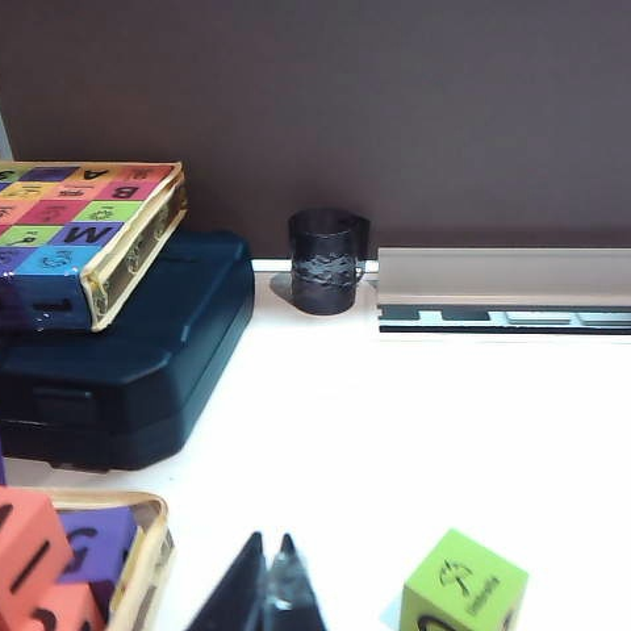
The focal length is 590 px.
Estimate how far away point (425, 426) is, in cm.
51.2
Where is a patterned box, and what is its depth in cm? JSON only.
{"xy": [42, 238], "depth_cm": 50.8}
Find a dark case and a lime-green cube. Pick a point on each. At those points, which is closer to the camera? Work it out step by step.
Dark case: pixel (107, 356), depth ≈ 45.4 cm
Lime-green cube: pixel (462, 584), depth ≈ 32.9 cm
Comparison: 32.9 < 45.4
Answer: lime-green cube
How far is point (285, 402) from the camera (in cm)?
54.1
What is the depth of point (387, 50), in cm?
59.9
